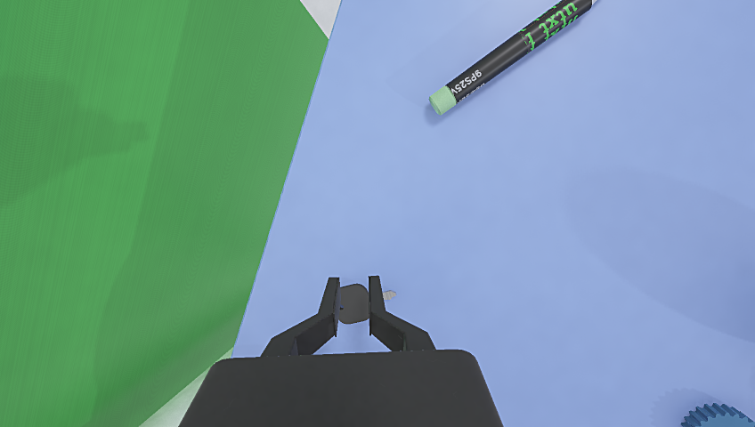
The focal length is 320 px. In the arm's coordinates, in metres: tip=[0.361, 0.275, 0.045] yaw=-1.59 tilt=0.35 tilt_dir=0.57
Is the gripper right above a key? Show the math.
Key: pixel (357, 303)
Going straight down, the gripper lands at: (370, 265)
Offset right in the image ≈ -0.009 m
Offset up in the image ≈ -0.027 m
Image right, in the arm's axes = (cos(yaw), sin(yaw)) = (cos(-1.59), sin(-1.59)) = (-0.019, -1.000)
Image up, in the arm's axes = (-sin(yaw), cos(yaw)) = (1.000, -0.019)
Move = offset right × image right + offset up × image up = -0.009 × (-0.019, -1.000) + (-0.027) × (1.000, -0.019) = (-0.027, 0.010) m
Goal = tip + move = (0.361, 0.275) + (-0.027, 0.010) = (0.334, 0.285) m
Distance to move = √((-0.027)² + 0.010²) = 0.029 m
Lined up (within 0.02 m)? 0.029 ≥ 0.02, so no
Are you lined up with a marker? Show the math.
Marker: pixel (508, 52)
Going straight down, the gripper lands at: (370, 265)
Offset right in the image ≈ 0.088 m
Offset up in the image ≈ 0.131 m
Image right, in the arm's axes = (cos(yaw), sin(yaw)) = (cos(-1.59), sin(-1.59)) = (-0.019, -1.000)
Image up, in the arm's axes = (-sin(yaw), cos(yaw)) = (1.000, -0.019)
Move = offset right × image right + offset up × image up = 0.088 × (-0.019, -1.000) + 0.131 × (1.000, -0.019) = (0.129, -0.090) m
Goal = tip + move = (0.361, 0.275) + (0.129, -0.090) = (0.490, 0.185) m
Distance to move = √(0.129² + (-0.090)²) = 0.157 m
Lined up (within 0.02 m)? 0.157 ≥ 0.02, so no
